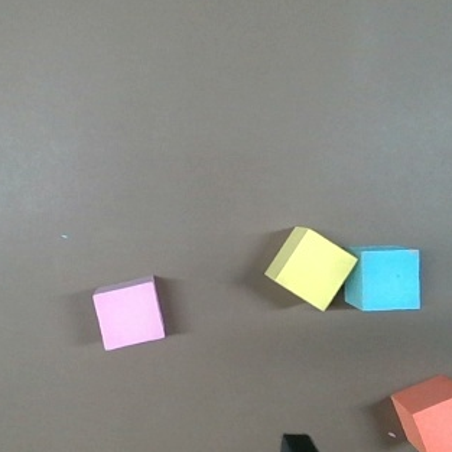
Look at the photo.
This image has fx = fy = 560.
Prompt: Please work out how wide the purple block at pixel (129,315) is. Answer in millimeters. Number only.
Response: 64

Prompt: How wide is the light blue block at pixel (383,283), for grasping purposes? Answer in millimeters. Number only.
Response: 70

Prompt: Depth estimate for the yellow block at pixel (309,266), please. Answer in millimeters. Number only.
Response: 566

